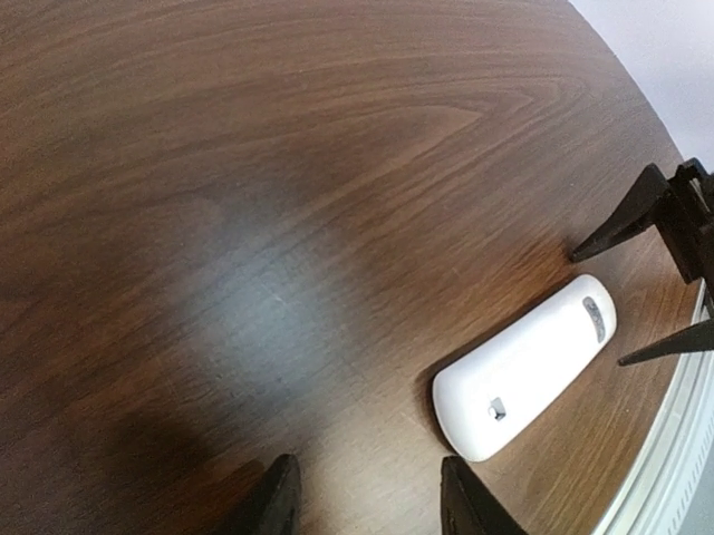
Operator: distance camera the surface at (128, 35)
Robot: 148 mm
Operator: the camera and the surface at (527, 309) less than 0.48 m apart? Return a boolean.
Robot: true
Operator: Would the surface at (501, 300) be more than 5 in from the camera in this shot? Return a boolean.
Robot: true
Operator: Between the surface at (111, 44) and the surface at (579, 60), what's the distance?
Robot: 475 mm
